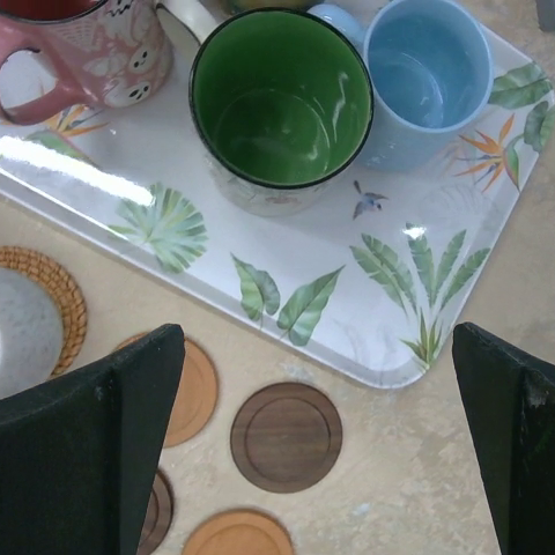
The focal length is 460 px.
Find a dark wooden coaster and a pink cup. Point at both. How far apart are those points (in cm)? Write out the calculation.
Dark wooden coaster: pixel (286, 430), depth ≈ 36.4 cm
Pink cup: pixel (109, 52), depth ≈ 25.8 cm
Offset across the image ≈ 26.8 cm
Depth offset = 36.4 − 25.8 = 10.6 cm
Distance = √(offset across the image² + depth offset²) = √(26.8² + 10.6²) = 28.8 cm
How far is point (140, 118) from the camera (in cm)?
34.0
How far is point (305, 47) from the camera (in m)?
0.276
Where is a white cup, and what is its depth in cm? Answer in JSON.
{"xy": [4, 334], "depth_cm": 25.0}
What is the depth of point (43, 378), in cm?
29.7
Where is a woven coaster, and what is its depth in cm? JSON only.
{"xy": [34, 265], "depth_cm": 33.2}
